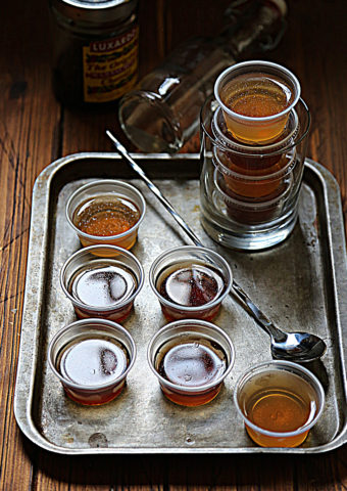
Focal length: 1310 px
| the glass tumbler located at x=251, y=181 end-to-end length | 12 centimeters |
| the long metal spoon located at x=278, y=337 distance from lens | 91 centimeters |
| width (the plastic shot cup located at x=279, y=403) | 6 centimeters |
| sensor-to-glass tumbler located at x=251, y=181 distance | 92 centimeters |
